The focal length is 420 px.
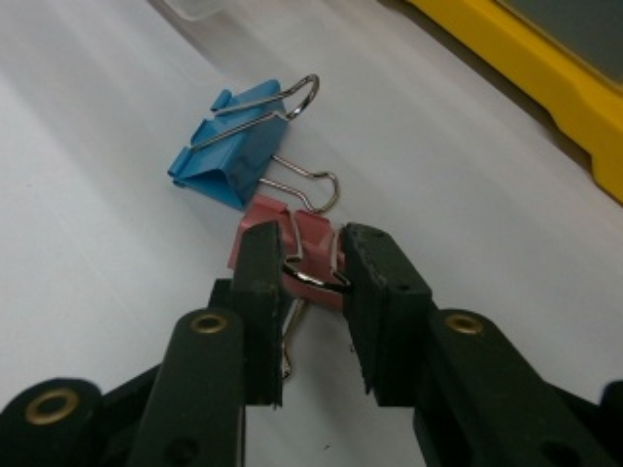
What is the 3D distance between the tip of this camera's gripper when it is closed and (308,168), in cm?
5.3

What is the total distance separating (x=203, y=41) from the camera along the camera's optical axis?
0.572 feet

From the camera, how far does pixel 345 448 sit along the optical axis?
4.63 inches

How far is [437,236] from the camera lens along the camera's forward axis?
0.153 metres

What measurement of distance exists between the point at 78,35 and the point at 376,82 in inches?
4.89

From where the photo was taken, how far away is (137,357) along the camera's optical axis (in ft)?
0.385

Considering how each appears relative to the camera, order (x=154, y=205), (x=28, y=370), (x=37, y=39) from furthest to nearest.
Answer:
(x=37, y=39), (x=154, y=205), (x=28, y=370)

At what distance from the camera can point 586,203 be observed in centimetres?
17.2

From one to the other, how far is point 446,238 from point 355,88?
73 mm

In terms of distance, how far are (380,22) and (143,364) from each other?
6.96 inches

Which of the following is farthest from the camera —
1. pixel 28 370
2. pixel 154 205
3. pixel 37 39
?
pixel 37 39

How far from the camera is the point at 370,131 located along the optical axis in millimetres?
169

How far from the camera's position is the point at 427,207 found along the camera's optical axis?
0.518 feet

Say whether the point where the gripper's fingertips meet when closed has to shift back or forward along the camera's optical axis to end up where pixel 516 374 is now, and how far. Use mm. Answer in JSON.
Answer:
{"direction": "back", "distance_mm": 52}

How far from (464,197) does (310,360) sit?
85mm

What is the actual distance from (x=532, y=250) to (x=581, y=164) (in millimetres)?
51

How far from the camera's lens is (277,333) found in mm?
74

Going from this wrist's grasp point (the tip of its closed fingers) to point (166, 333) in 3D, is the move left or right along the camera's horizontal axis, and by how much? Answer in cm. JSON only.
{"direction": "left", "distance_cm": 4.2}

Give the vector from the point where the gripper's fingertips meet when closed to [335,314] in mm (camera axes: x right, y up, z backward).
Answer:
(8, -19, -20)

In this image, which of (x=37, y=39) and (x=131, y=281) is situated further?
(x=37, y=39)

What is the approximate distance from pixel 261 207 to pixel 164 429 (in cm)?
9.0

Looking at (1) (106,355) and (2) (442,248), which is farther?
(2) (442,248)

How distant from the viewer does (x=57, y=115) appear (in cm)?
14.7

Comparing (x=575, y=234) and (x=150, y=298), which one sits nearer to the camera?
(x=150, y=298)

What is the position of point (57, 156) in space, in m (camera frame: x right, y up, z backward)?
(-0.088, 0.027, -0.140)

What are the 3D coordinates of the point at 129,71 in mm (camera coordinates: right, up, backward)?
(-72, 64, -161)

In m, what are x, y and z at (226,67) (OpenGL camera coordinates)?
(-0.035, 0.068, -0.170)
